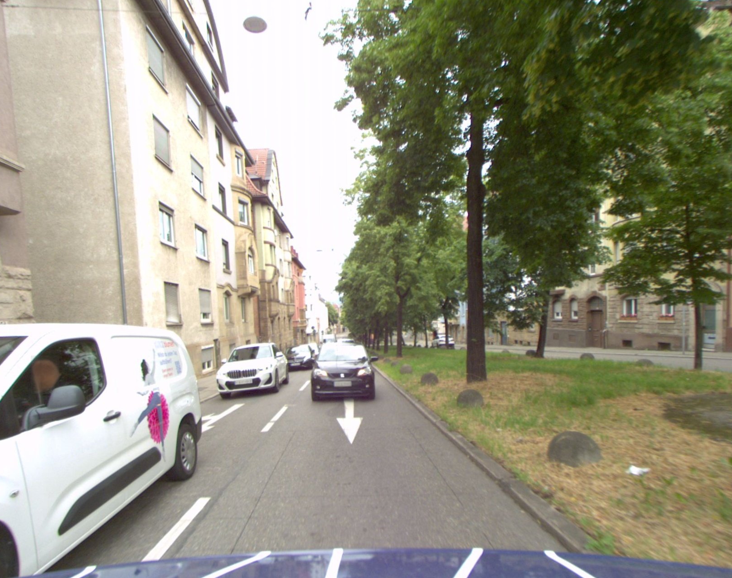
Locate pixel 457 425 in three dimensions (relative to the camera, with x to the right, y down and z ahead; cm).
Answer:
(145, 221, 654)

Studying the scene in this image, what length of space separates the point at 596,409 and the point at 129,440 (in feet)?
20.8

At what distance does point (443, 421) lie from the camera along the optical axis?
705cm

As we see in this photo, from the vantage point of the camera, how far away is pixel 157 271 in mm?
15048

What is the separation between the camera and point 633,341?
2700cm

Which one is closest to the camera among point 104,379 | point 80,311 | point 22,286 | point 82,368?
point 82,368

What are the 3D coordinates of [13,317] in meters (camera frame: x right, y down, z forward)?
(-7.36, 0.58, 8.11)

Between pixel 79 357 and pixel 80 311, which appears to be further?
pixel 80 311

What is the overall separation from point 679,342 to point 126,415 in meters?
27.6

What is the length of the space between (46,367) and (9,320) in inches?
295

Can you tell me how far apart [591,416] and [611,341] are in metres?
26.6

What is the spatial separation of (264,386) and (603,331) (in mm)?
27606

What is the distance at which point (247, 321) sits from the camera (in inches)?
1144

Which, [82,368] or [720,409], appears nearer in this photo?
[82,368]

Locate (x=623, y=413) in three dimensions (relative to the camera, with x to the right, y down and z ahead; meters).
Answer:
(3.97, 1.95, 6.48)

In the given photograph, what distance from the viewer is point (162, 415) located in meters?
3.99

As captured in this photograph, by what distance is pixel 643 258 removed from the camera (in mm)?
10251

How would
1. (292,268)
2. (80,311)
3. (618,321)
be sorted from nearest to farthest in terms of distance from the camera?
(80,311) < (618,321) < (292,268)

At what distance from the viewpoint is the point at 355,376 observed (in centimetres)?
1026

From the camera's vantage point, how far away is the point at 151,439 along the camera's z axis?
3626mm

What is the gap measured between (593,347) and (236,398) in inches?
1083

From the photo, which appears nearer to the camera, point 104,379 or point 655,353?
point 104,379

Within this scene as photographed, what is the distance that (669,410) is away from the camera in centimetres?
654
